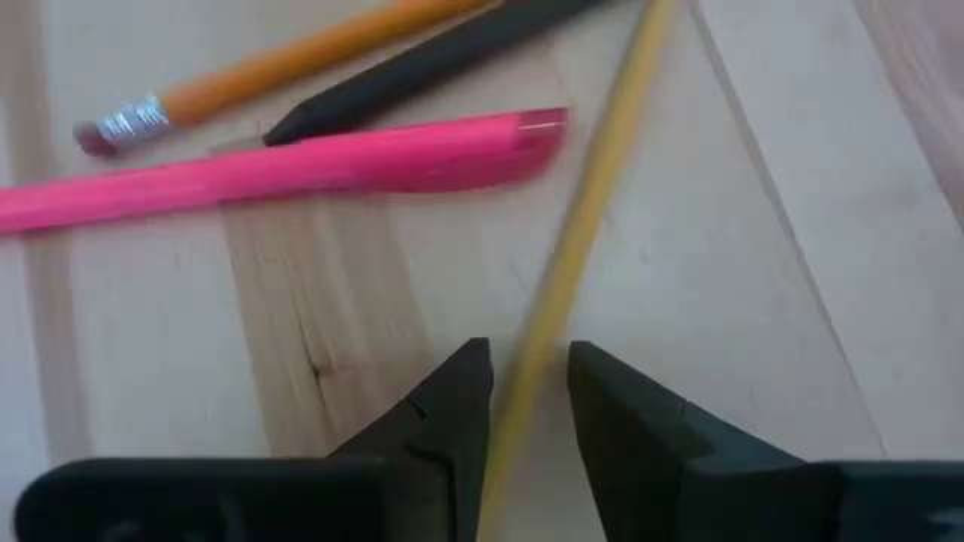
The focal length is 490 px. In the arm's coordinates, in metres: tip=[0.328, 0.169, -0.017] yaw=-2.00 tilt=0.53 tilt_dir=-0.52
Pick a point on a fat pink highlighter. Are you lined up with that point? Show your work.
Fat pink highlighter: at (288, 169)
Spot straight below the gripper: (529, 358)
Error right in the picture ≈ -0.053 m
Error up in the picture ≈ 0.039 m
Picture right, in the arm's axes = (cos(yaw), sin(yaw)) = (cos(-2.00), sin(-2.00)) = (-0.416, -0.909)
Picture up, in the arm's axes = (-sin(yaw), cos(yaw)) = (0.909, -0.416)
Move = error right · picture right + error up · picture up = -0.053 · (-0.416, -0.909) + 0.039 · (0.909, -0.416) = (0.057, 0.032) m
Goal = tip + move = (0.328, 0.169) + (0.057, 0.032) = (0.385, 0.201) m
Length of the move = √(0.057² + 0.032²) = 0.065 m
Lined up (within 0.02 m)? 0.065 ≥ 0.02, so no
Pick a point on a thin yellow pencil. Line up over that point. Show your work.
Thin yellow pencil: at (580, 249)
Spot straight below the gripper: (529, 358)
Error right in the picture ≈ 0.011 m
Error up in the picture ≈ 0.024 m
Picture right, in the arm's axes = (cos(yaw), sin(yaw)) = (cos(-2.00), sin(-2.00)) = (-0.416, -0.909)
Picture up, in the arm's axes = (-sin(yaw), cos(yaw)) = (0.909, -0.416)
Move = error right · picture right + error up · picture up = 0.011 · (-0.416, -0.909) + 0.024 · (0.909, -0.416) = (0.017, -0.020) m
Goal = tip + move = (0.328, 0.169) + (0.017, -0.020) = (0.345, 0.149) m
Length of the move = √(0.017² + (-0.020)²) = 0.026 m
Lined up before moving (within 0.02 m)? 0.026 ≥ 0.02, so no
